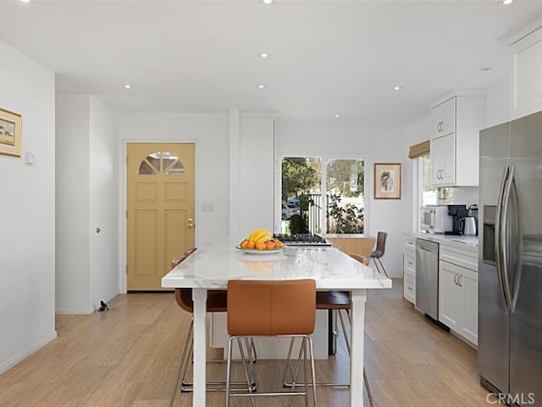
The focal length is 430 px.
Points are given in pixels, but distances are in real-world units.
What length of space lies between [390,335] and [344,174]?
347 cm

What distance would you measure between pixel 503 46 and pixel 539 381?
2378mm

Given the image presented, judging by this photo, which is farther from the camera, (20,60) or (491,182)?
(20,60)

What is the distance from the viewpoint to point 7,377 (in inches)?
124

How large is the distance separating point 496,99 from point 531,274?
2641mm

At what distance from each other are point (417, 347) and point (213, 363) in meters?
1.78

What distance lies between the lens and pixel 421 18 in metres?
2.77

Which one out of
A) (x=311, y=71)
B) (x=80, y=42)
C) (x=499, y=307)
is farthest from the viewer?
(x=311, y=71)

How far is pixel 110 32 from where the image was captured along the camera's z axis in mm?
3081

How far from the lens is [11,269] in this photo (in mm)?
3398

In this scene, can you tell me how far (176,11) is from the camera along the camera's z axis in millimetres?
2735

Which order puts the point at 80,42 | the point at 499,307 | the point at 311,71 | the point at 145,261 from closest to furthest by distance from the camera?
1. the point at 499,307
2. the point at 80,42
3. the point at 311,71
4. the point at 145,261

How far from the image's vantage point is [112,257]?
5.74 metres

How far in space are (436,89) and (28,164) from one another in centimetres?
396

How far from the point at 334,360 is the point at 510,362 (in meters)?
1.31

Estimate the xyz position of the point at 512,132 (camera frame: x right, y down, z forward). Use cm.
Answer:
(148, -43, 260)

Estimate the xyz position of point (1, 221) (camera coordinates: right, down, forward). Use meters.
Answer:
(-2.01, 0.13, 3.26)

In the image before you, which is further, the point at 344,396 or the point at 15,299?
the point at 15,299

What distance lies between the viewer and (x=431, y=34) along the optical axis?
303 centimetres

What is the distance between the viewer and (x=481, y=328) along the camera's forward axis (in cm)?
294

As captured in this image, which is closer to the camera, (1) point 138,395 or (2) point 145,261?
(1) point 138,395

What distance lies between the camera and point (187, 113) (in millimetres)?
5969

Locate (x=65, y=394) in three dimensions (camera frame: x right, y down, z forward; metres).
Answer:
(-1.36, 1.26, 2.88)
